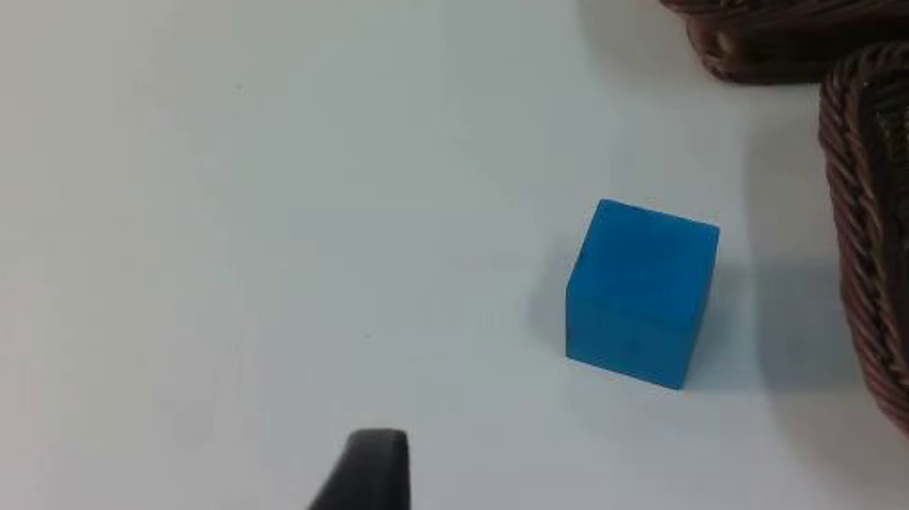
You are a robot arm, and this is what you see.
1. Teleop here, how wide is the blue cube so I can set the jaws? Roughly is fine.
around 2 inches
